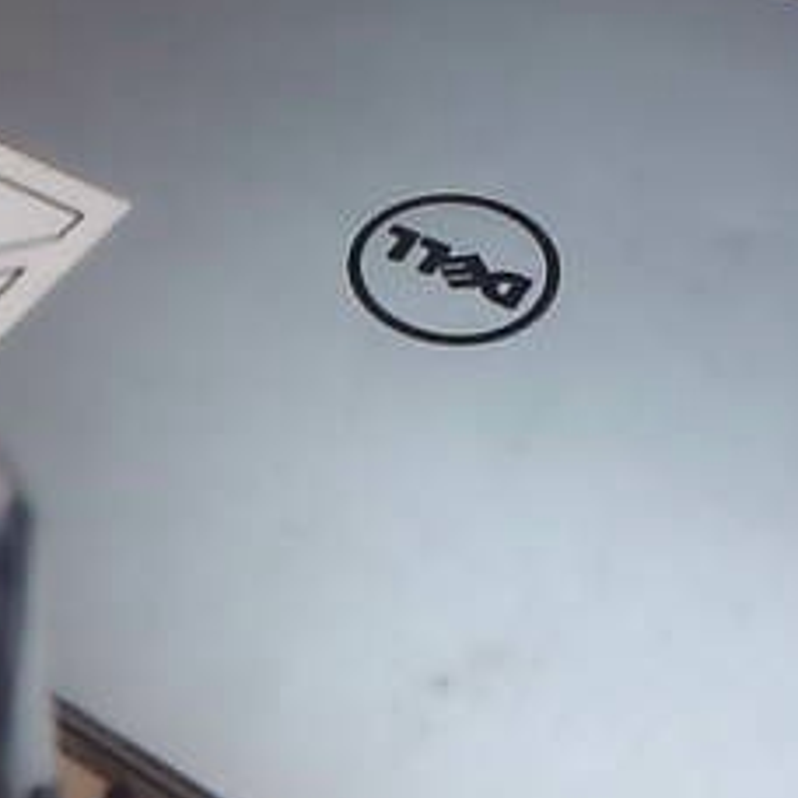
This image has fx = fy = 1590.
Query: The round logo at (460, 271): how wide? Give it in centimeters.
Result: 4.0 centimeters
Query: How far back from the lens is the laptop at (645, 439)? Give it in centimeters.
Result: 27.4 centimeters
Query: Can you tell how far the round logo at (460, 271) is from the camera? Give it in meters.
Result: 0.305 meters
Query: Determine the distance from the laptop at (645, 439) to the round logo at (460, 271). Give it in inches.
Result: 1.9 inches
